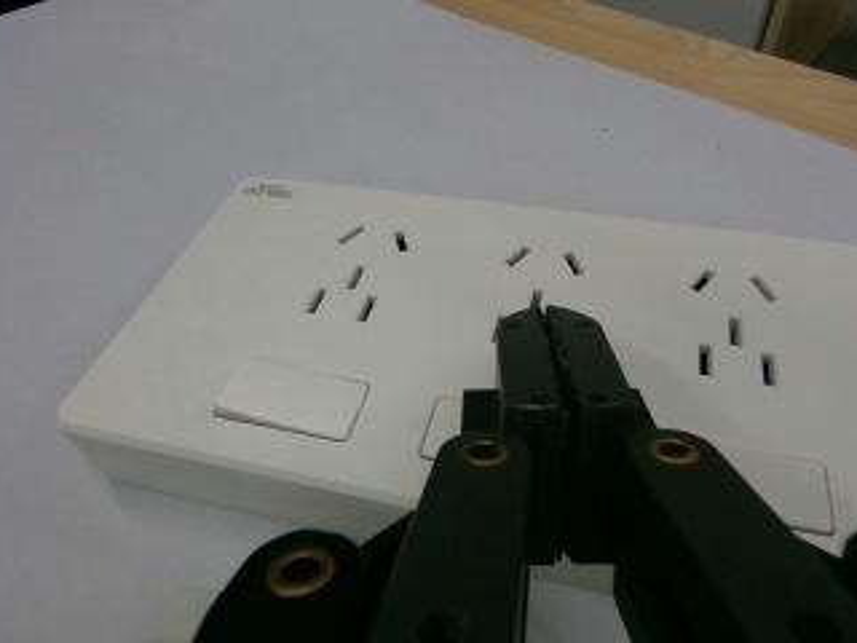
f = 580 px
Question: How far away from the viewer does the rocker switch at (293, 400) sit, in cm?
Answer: 11.7

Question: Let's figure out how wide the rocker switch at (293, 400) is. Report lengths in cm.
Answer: 1.3

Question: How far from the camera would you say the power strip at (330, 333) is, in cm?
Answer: 12.9

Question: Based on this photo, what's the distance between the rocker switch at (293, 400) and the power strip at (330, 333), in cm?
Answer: 1.8

